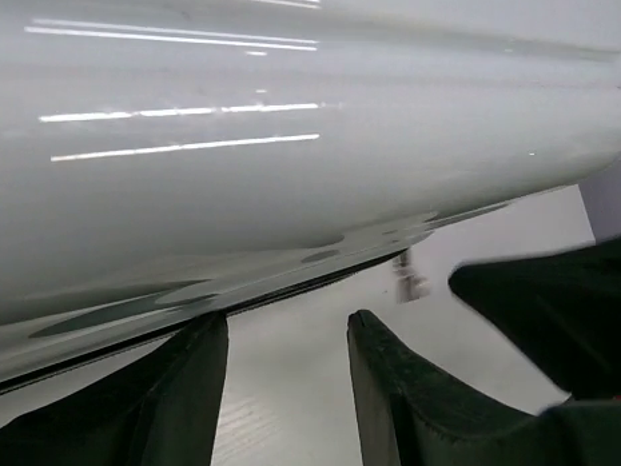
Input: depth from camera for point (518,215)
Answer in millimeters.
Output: 541
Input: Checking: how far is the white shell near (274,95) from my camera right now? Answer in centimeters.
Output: 7.4
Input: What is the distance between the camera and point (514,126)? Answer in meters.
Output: 0.106
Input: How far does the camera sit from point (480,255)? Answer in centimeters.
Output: 48.2
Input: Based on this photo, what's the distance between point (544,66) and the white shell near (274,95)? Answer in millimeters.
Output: 69
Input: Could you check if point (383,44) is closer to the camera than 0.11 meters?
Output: yes
